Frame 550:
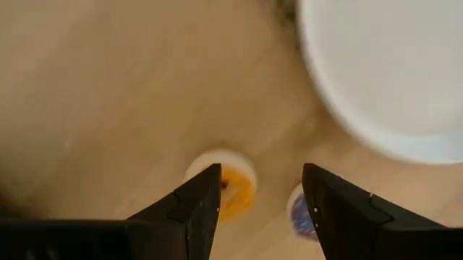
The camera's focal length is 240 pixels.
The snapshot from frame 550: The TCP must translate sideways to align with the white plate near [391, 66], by 3.6 inches to the right.
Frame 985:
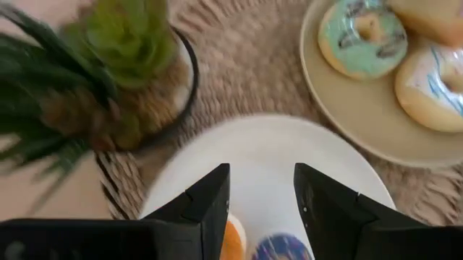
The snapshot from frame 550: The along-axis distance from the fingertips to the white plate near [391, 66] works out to 2.3 inches.
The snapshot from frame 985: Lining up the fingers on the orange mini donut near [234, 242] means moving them 0.4 inches to the left and 2.8 inches down.
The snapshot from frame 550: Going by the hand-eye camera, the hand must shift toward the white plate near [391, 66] up.
